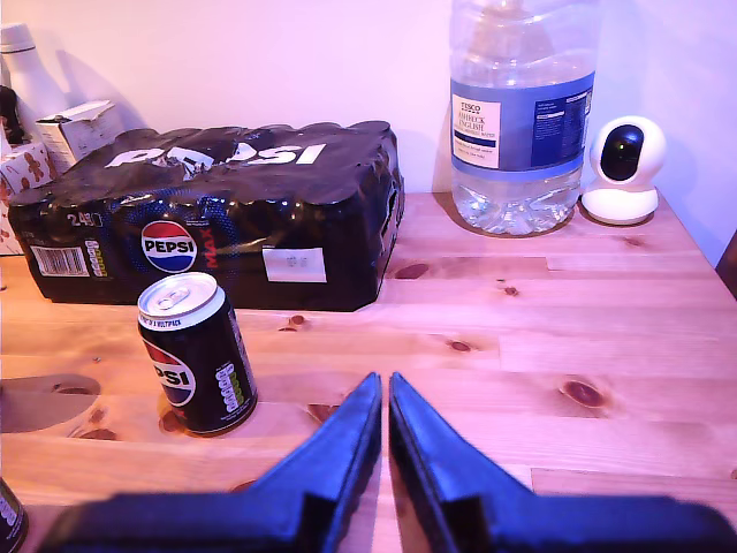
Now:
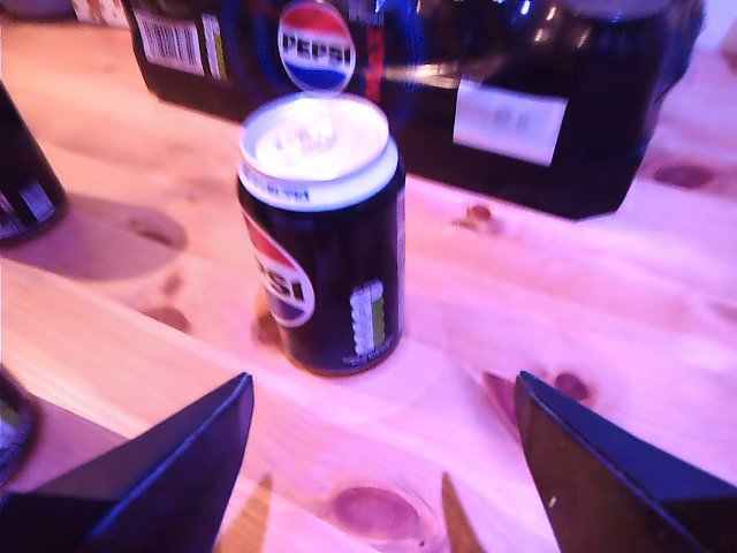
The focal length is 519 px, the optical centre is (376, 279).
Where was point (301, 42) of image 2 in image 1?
[158, 243]
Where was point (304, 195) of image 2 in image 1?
[177, 321]
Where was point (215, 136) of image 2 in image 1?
[104, 315]
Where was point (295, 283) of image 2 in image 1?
[182, 373]
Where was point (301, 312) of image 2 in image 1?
[188, 392]
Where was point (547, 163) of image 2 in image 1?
[325, 280]
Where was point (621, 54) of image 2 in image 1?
[339, 219]
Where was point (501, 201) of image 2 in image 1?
[308, 310]
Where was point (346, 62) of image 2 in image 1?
[190, 249]
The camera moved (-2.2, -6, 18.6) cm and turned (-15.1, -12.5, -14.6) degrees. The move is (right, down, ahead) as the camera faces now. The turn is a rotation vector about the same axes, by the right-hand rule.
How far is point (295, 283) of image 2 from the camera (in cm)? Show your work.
Match in image 1: (182, 373)
Lens distortion: small
Without the rotation = (182, 373) rotated by (15.1, 12.5, 14.6) degrees = (304, 200)
Parallax in y = 200 - 283 = -83 px
Pixels from centre = 200 - 279 = -79 px
Depth = (focal length · move down - pixels from centre · move ahead) / parallax = (519 · (-6) - (-79) · 18.6) / (-83) = (-3114 - (-1469.4)) / (-83) = -1644.6 / (-83) = 19.8 cm
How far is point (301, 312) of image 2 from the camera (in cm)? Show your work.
Match in image 1: (188, 392)
Lens distortion: small
Without the rotation = (188, 392) rotated by (15.1, 12.5, 14.6) degrees = (306, 218)
Parallax in y = 218 - 312 = -94 px
Pixels from centre = 218 - 279 = -61 px
Depth = (focal length · move down - pixels from centre · move ahead) / parallax = (519 · (-6) - (-61) · 18.6) / (-94) = (-3114 - (-1134.6)) / (-94) = -1979.4 / (-94) = 21.1 cm
